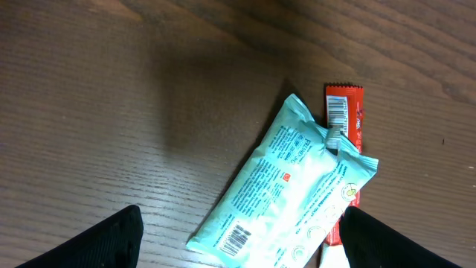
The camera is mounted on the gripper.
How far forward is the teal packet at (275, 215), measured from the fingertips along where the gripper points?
5.3 centimeters.

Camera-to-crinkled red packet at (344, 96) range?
18.3 centimeters.

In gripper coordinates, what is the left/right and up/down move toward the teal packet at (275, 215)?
Right: 2.5 centimeters, down: 5.1 centimeters.

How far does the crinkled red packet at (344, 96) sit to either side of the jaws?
Right: 8.0 centimeters.

